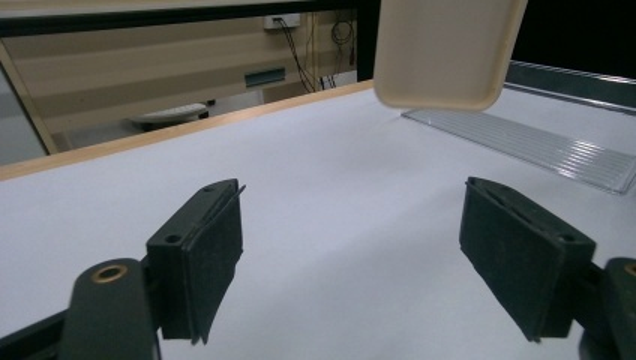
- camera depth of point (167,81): 51.9 inches.
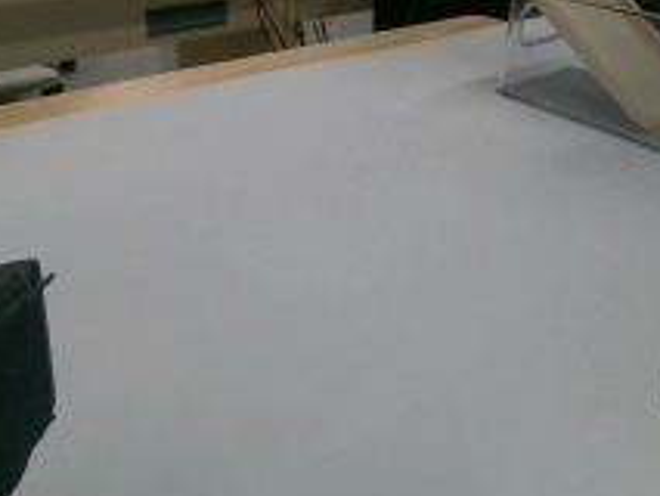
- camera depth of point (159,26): 59.5 inches.
